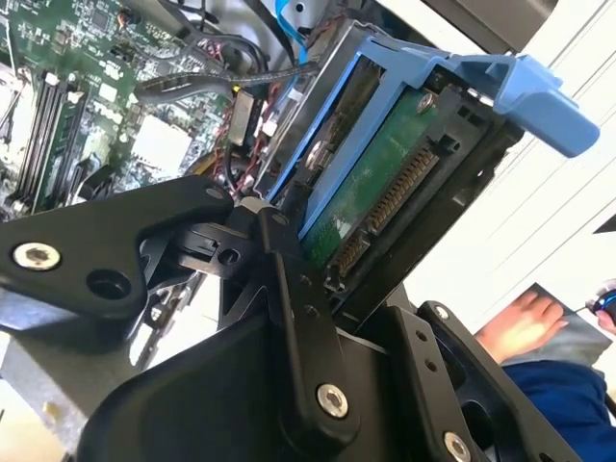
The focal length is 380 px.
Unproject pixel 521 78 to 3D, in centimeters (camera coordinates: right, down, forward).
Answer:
(4.2, -3.0, 7.4)

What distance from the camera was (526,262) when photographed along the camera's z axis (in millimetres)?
439

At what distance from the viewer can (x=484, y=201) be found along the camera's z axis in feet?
1.321

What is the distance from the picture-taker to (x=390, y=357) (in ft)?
0.311

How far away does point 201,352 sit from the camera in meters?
0.070

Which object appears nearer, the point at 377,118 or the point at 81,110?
the point at 377,118

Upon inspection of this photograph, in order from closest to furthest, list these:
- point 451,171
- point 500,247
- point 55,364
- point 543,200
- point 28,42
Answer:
point 55,364 < point 451,171 < point 28,42 < point 543,200 < point 500,247

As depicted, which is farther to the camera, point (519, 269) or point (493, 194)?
point (519, 269)

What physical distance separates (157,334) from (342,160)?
0.345 metres

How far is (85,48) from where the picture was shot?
1.054 feet

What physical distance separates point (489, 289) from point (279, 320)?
0.448 metres

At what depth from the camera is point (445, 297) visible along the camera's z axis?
0.470 metres

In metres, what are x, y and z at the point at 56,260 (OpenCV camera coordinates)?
(-0.044, 0.005, 0.066)

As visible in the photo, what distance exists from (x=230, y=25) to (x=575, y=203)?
384 millimetres

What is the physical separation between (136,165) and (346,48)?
0.258m

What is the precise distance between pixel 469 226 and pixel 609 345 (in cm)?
62.5

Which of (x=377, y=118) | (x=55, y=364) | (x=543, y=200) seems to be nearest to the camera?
(x=55, y=364)

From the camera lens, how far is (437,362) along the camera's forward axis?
0.091 metres

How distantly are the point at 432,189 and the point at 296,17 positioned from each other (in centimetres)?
19.2

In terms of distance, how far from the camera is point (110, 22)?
1.020 feet

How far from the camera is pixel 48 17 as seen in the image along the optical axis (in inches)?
12.22

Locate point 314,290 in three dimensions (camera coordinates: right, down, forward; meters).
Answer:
(0.002, 0.014, 0.090)

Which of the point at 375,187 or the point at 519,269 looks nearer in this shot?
the point at 375,187
